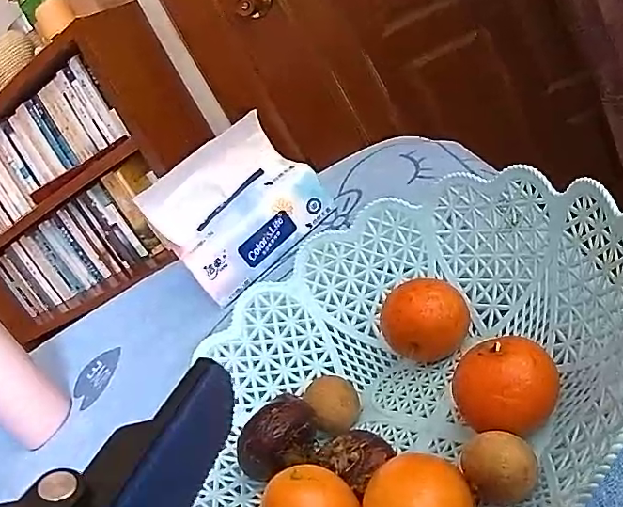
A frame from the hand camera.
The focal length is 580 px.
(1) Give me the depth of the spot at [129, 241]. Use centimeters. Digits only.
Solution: 134.5
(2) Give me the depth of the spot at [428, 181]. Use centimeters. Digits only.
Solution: 42.7
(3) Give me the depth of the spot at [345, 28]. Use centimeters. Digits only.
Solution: 113.9
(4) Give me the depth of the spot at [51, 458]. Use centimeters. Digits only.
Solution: 41.7
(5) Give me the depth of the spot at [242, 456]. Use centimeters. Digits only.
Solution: 22.9
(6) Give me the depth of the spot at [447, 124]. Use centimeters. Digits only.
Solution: 119.8
